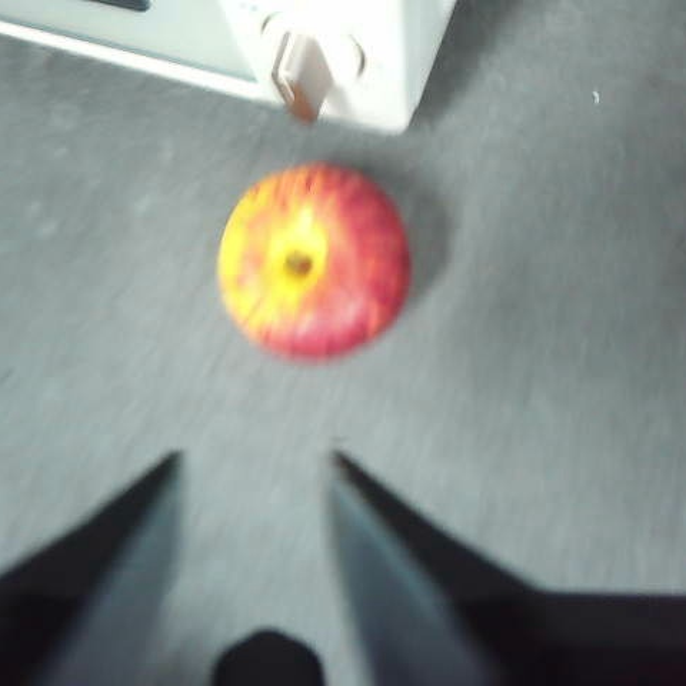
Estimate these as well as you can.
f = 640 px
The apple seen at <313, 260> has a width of 2.8 inches.
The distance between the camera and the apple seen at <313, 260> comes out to 9.1 inches.
